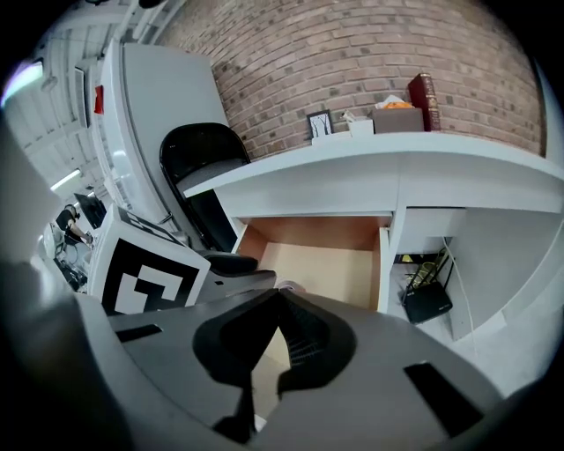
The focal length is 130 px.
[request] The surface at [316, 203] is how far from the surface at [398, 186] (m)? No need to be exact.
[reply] About 0.11 metres
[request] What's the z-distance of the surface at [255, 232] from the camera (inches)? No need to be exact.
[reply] About 13 inches
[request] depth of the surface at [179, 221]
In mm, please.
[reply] About 435 millimetres
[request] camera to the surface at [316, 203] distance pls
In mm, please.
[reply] About 183 millimetres
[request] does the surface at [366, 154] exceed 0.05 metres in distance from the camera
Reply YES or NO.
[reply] YES
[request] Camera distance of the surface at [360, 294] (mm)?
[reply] About 217 millimetres
